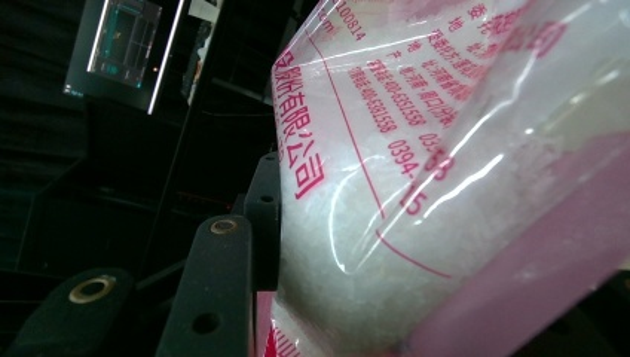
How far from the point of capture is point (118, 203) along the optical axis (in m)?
1.447

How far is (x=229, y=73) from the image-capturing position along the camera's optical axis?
64.86 inches

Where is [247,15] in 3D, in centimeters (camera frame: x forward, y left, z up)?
(166.1, 34.2, 84.1)

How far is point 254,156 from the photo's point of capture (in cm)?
168.8

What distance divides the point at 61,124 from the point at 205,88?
3.289 ft

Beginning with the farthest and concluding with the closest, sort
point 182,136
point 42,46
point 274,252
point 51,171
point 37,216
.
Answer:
point 51,171 → point 42,46 → point 37,216 → point 182,136 → point 274,252

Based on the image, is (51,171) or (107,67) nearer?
(107,67)

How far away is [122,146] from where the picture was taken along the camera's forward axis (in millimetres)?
1568

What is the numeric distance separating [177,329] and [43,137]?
2.055 metres

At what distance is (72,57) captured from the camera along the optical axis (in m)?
1.343

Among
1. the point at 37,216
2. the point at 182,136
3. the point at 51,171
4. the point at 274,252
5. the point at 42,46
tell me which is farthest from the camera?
the point at 51,171

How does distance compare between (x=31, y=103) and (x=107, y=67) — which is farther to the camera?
(x=31, y=103)

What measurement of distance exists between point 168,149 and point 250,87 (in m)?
0.516

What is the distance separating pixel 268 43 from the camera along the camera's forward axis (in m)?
1.710

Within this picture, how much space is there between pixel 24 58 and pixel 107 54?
48.5cm

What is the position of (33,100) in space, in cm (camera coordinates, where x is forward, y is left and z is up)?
(154.5, 135.5, 37.5)

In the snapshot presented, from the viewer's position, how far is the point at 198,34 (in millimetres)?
1353

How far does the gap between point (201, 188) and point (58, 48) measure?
3.053ft

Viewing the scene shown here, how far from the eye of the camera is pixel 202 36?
1.259 m

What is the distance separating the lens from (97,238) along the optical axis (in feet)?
4.517

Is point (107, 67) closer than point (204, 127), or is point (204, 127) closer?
point (107, 67)

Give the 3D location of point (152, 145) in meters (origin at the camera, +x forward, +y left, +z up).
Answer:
(1.587, 0.798, 0.162)

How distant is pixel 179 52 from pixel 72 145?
777 millimetres
